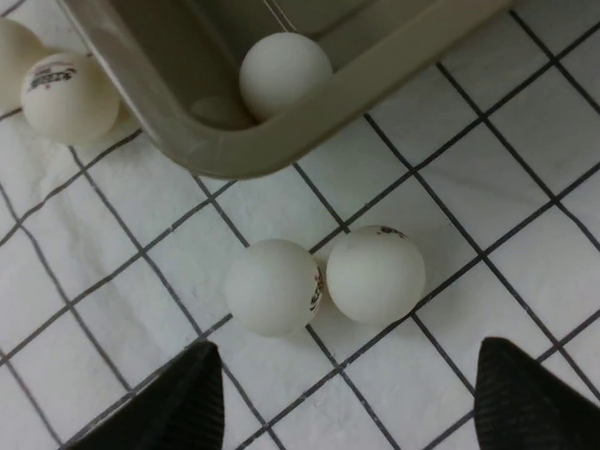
Prompt: Which sits in front relative to the camera, the point at (x=202, y=149) or the point at (x=248, y=355)?
Response: The point at (x=202, y=149).

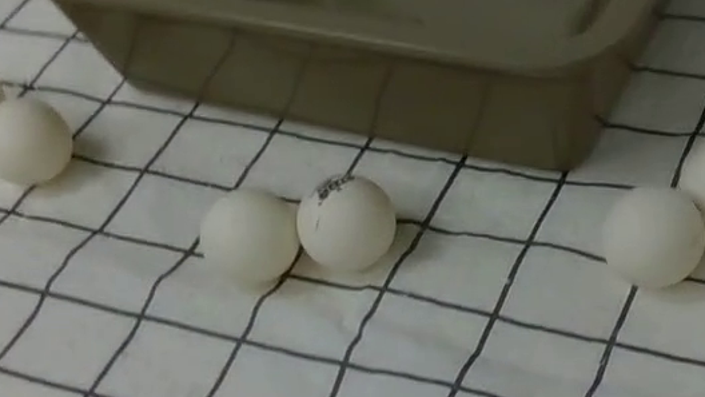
Prompt: Which sits in front relative to the camera, the point at (x=107, y=153) or the point at (x=354, y=197)?
Response: The point at (x=354, y=197).

